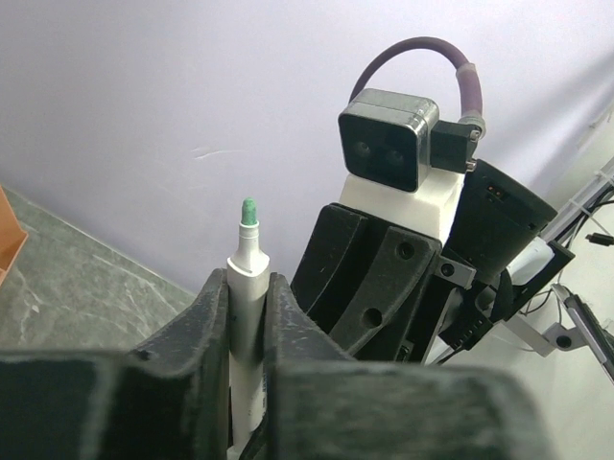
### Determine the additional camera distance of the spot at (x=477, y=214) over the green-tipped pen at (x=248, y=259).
122 millimetres.

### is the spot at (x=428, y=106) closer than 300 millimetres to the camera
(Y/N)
Y.

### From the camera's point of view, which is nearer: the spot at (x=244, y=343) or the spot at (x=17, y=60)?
The spot at (x=244, y=343).

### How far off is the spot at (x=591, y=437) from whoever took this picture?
1308 millimetres.

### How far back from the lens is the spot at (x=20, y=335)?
408 millimetres.

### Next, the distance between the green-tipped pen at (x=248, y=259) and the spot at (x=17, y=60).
674 millimetres.

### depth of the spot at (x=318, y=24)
602 millimetres.

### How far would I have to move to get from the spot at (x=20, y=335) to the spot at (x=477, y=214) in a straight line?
447 millimetres.

